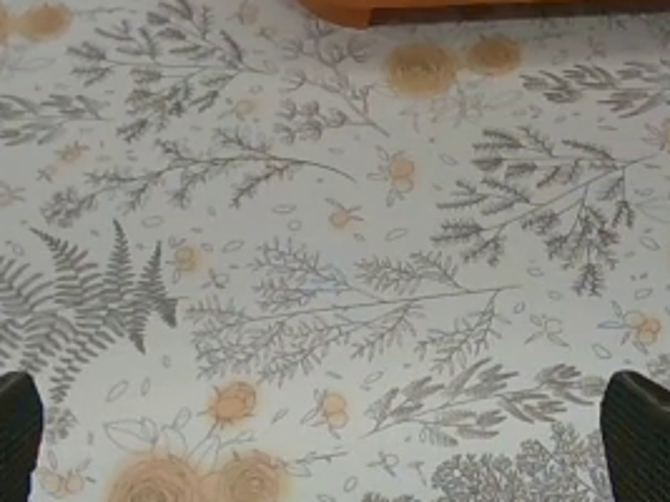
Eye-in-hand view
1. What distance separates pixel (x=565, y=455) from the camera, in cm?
42.0 cm
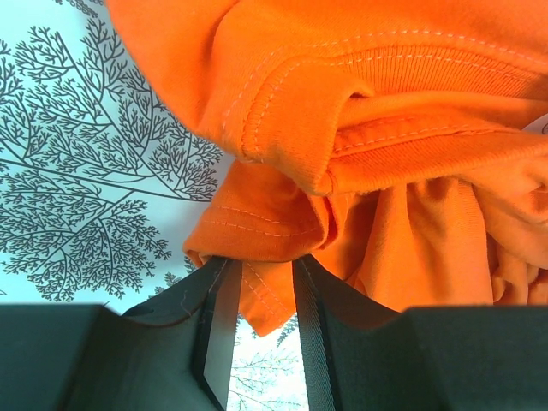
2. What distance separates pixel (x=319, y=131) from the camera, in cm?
8.4 cm
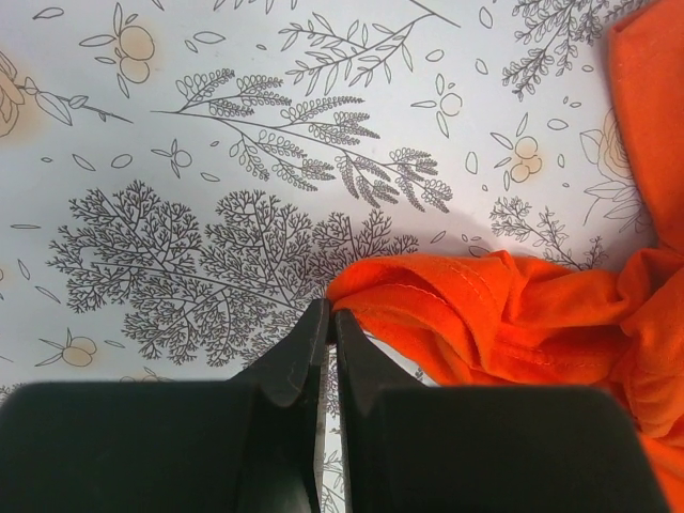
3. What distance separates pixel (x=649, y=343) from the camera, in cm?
15.7 cm
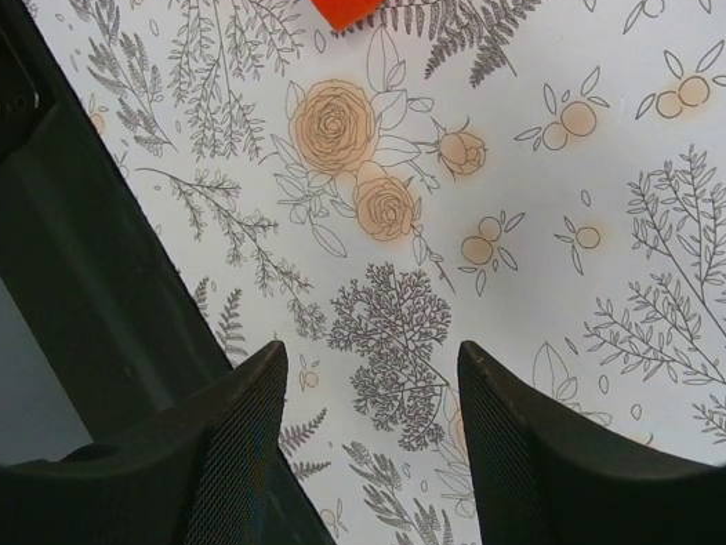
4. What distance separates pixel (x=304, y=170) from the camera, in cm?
24.2 cm
